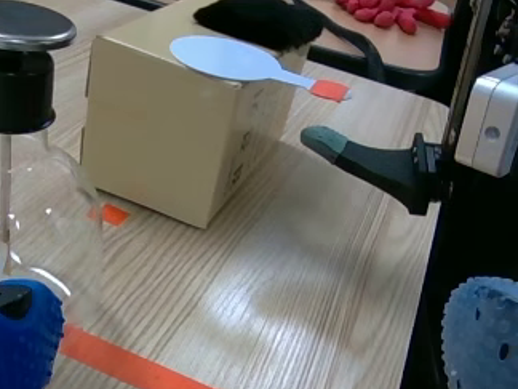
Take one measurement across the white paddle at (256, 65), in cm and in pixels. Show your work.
Actual size: about 10.5 cm
Endpoints: (170, 46), (338, 83)
Size in pixels = sqrt((338 - 170)^2 + (83 - 46)^2) = 172 px
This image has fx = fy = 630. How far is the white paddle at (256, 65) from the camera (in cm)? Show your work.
Depth = focal length * actual size / size in pixels = 630 * 10.5 / 172 = 38.5 cm
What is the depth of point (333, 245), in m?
0.44
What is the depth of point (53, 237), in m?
0.28
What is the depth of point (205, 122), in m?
0.38
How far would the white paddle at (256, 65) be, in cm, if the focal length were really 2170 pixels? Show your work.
Depth = focal length * actual size / size in pixels = 2170 * 10.5 / 172 = 132.5 cm
